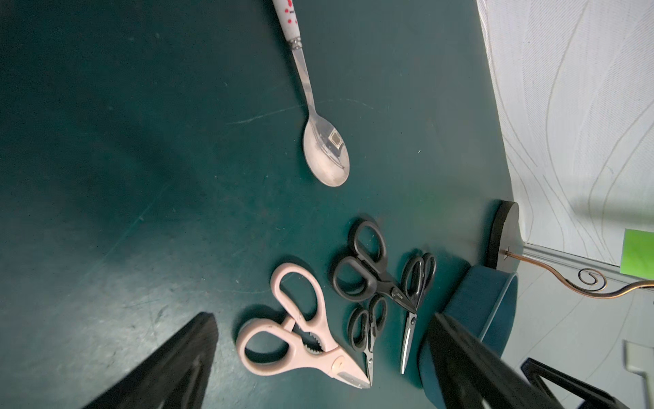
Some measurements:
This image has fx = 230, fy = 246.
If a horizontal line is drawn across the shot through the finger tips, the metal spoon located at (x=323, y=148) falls above it.
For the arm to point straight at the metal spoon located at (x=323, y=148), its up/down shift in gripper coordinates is 4.4 cm up.
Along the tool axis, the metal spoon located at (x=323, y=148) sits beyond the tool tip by 9.9 cm.
